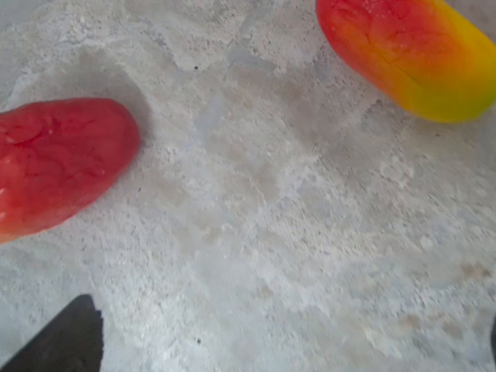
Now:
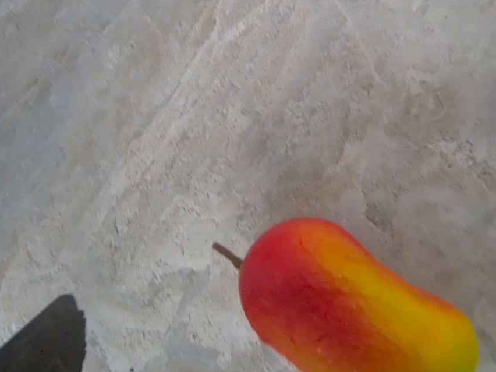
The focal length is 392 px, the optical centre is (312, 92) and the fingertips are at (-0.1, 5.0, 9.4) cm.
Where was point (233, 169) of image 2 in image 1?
out of view
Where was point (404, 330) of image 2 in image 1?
[467, 37]
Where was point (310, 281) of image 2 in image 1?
out of view
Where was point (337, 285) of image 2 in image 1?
out of view
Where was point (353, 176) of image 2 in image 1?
out of view
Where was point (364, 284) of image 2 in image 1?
[433, 6]
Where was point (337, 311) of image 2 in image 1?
[414, 15]
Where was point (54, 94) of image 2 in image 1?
out of view
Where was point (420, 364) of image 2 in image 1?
[474, 64]
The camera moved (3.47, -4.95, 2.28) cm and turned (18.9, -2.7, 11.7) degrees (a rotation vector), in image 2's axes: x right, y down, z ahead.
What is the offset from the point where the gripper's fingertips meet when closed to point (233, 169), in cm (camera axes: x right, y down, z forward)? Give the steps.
Same point in image 1: out of view, so can't triangulate
Depth by eye ≈ 19.3 cm
Right of the camera ≈ -3.9 cm
Down from the camera ≈ 3.5 cm
Offset = (right, down, depth) − fingertips = (-3.9, 3.5, 19.3) − (-0.1, 5.0, 9.4) = (-3.8, -1.5, 9.9) cm
Between the fingers? no
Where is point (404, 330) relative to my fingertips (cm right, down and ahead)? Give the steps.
Same point in image 1: (467, 37)
Lens distortion: small, but non-square pixels can throw off triangulation
Depth by eye ≈ 12.3 cm
Right of the camera ≈ 2.9 cm
Down from the camera ≈ 7.0 cm
Offset = (right, down, depth) − fingertips = (2.9, 7.0, 12.3) − (-0.1, 5.0, 9.4) = (3.0, 2.0, 2.9) cm
Between the fingers? no
